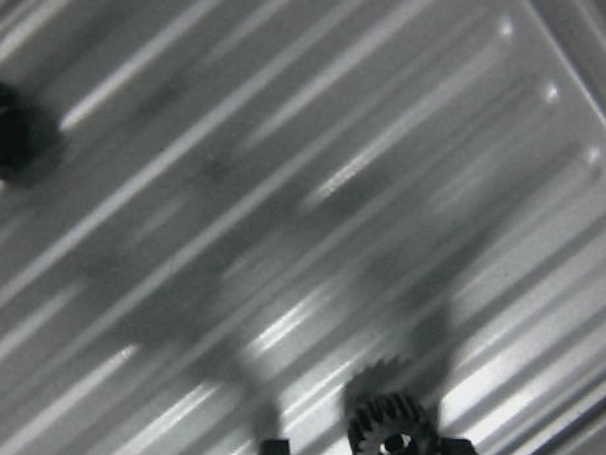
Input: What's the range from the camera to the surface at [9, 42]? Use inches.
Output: approximately 5.6in
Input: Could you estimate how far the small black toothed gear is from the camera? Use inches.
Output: approximately 6.2in
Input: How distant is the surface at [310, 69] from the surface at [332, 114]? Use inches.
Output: approximately 0.5in
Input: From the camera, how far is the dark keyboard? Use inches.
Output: not in the image
